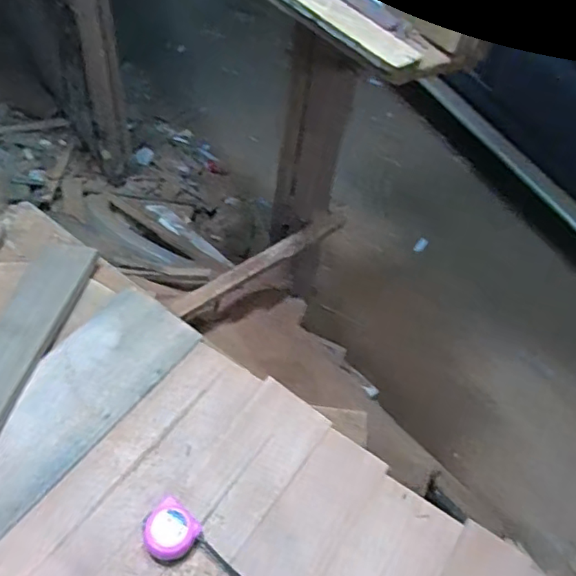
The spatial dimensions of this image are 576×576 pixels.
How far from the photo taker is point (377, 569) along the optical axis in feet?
2.425

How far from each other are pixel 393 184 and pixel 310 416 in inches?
65.50

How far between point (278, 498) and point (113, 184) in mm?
1435

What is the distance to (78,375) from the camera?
87.2 centimetres

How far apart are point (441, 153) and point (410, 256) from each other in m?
0.453

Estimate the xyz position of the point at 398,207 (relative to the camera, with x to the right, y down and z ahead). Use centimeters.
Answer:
(46.8, -34.3, 231.0)

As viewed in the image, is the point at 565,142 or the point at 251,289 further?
the point at 565,142

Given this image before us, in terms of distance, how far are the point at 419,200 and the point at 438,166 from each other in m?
0.157

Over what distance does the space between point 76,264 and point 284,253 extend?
18.86 inches

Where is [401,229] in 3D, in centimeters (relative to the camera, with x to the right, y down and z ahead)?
(47.9, -24.9, 230.5)

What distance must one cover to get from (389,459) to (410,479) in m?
0.067

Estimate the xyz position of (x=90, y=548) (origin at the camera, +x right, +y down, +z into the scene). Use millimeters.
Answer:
(-262, 346, 724)

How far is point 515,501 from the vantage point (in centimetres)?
176.1

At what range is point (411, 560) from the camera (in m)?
0.750

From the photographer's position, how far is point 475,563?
2.431ft

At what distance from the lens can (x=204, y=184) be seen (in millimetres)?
2177

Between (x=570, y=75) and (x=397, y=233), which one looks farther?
(x=397, y=233)

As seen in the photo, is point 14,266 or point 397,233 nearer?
point 14,266

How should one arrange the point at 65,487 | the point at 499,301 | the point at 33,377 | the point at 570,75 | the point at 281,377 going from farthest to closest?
the point at 499,301 → the point at 570,75 → the point at 281,377 → the point at 33,377 → the point at 65,487

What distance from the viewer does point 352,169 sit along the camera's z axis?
7.711ft

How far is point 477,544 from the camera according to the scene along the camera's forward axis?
0.761m

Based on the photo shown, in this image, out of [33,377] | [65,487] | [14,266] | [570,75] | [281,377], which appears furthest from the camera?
[570,75]

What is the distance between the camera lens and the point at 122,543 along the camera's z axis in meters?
0.731
